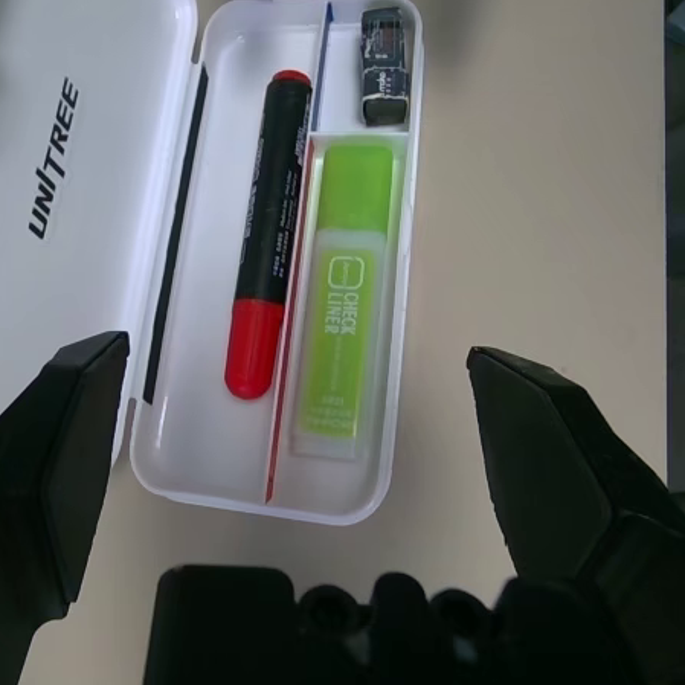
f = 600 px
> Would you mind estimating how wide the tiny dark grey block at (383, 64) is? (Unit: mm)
16 mm
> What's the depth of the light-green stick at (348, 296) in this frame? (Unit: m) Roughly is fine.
0.20 m
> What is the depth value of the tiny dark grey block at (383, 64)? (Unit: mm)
222 mm
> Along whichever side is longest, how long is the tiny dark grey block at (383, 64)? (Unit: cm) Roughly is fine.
5 cm
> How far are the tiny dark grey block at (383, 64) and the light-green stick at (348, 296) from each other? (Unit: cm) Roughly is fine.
9 cm
